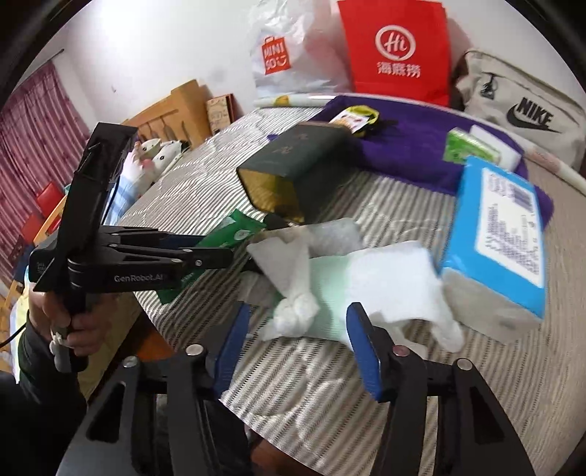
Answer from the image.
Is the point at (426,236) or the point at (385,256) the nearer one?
the point at (385,256)
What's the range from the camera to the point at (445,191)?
about 217 mm
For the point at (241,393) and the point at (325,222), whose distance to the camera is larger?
the point at (325,222)
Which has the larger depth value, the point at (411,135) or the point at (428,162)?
the point at (411,135)
